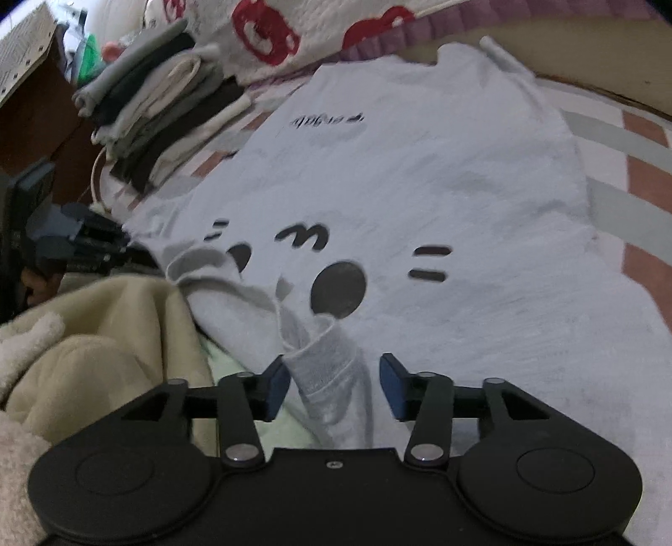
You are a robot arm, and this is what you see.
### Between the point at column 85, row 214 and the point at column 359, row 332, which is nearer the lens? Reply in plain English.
The point at column 359, row 332 is in front.

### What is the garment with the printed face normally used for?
It is worn as clothing on the upper body.

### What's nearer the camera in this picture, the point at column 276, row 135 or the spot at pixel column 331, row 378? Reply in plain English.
The spot at pixel column 331, row 378 is closer to the camera.

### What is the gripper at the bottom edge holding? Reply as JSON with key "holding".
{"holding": null}

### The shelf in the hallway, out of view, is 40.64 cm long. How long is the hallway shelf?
40.64 cm

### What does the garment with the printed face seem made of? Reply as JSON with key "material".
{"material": "fabric"}

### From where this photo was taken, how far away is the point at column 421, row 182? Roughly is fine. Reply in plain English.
The point at column 421, row 182 sits about 249 millimetres away.

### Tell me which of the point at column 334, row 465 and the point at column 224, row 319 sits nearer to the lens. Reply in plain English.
The point at column 334, row 465, by the look of it.

